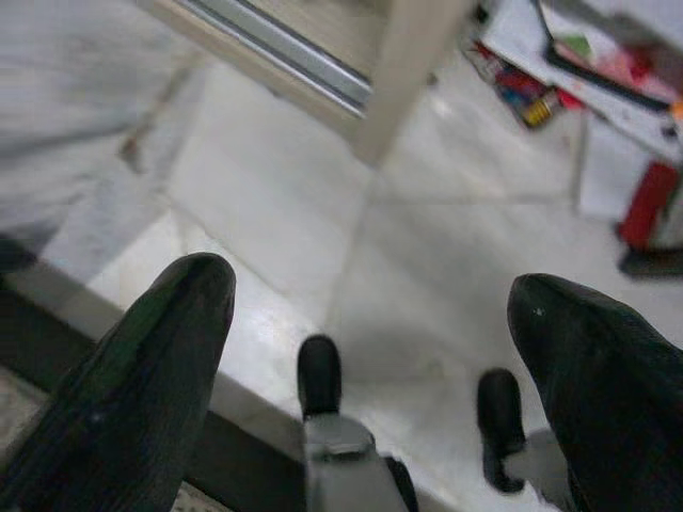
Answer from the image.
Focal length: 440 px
The scene depth at the surface at column 156, row 225 is 65.6 cm.
The distance from the camera to the surface at column 388, row 228 is 67.1 cm.
The surface at column 88, row 297 appears at a camera distance of 64.7 cm.
